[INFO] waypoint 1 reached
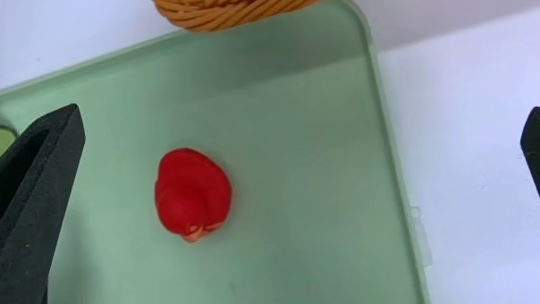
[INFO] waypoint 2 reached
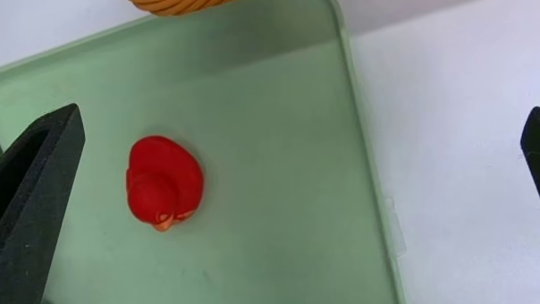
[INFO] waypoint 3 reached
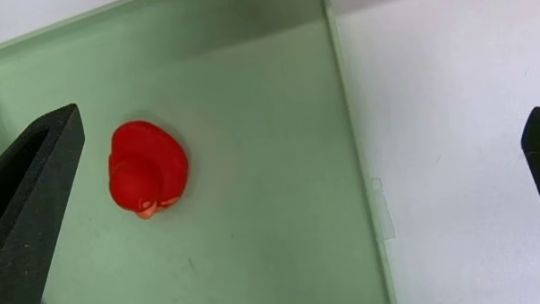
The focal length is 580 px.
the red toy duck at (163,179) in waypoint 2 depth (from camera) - 31cm
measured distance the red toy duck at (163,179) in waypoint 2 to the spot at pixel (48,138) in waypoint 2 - 21cm
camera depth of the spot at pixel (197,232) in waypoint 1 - 32cm
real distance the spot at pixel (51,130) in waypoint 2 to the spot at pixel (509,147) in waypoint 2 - 24cm
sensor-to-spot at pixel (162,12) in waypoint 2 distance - 26cm
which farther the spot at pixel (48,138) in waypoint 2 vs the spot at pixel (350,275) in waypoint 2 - The spot at pixel (350,275) in waypoint 2
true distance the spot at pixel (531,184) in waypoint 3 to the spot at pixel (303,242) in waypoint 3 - 11cm
